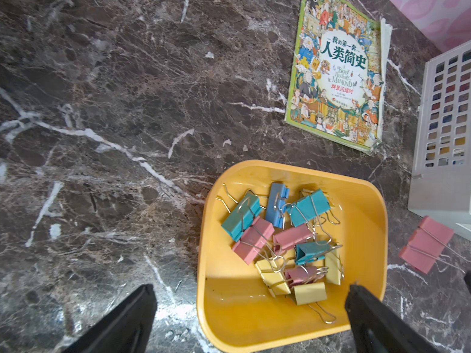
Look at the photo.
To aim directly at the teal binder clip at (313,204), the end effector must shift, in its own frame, down.
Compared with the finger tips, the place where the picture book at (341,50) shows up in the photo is higher.
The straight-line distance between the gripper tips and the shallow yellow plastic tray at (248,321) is 0.144 meters.
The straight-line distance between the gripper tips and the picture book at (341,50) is 0.377 meters.
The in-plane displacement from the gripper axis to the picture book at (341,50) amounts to 0.149 meters right and 0.116 meters up.
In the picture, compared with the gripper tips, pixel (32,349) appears lower.
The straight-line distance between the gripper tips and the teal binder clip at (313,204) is 0.190 meters.
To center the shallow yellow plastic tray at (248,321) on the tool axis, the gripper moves 0.002 meters left and 0.129 meters down.
